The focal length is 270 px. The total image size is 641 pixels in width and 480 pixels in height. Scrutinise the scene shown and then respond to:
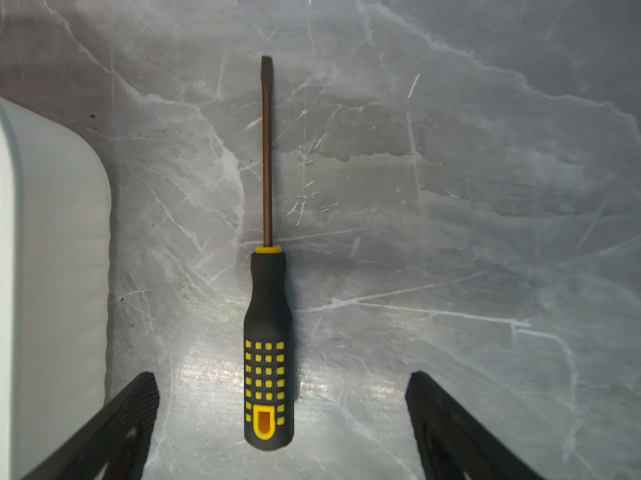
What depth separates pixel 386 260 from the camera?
0.15 m

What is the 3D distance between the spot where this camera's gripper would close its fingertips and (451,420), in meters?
0.05

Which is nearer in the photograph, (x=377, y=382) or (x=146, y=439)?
(x=146, y=439)

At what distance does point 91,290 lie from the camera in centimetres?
13.2

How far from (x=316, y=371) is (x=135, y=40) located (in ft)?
0.68

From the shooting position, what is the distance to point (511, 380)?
5.90 inches

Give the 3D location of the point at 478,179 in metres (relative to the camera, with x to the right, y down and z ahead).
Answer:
(0.078, -0.029, 0.146)

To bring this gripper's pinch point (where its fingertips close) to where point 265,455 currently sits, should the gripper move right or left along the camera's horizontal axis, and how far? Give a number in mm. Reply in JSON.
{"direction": "left", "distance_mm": 20}

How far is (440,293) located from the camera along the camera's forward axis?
148mm

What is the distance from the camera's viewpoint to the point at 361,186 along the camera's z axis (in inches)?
5.70

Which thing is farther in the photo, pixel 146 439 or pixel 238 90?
pixel 238 90

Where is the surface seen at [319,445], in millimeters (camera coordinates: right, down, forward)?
(-2, 107, 154)

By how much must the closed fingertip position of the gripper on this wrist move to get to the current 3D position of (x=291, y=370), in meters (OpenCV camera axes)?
(-0.003, 0.012, 0.040)

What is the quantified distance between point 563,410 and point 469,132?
137mm

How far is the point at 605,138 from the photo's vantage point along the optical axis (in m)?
0.15

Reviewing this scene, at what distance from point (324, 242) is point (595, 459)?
164 millimetres

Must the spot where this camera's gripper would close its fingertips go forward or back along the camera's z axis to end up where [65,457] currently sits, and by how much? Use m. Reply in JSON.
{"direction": "back", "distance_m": 0.040}

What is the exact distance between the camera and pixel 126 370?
154 millimetres

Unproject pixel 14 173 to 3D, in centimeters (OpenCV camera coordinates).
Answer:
(-11.6, -2.4, 8.8)

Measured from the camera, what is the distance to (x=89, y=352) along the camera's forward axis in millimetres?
133

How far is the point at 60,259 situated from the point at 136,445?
0.286 feet

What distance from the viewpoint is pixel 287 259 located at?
148 millimetres

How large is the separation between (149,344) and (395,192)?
0.536 feet

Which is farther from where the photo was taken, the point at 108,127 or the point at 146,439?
the point at 108,127

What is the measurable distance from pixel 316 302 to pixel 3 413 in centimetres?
13.7
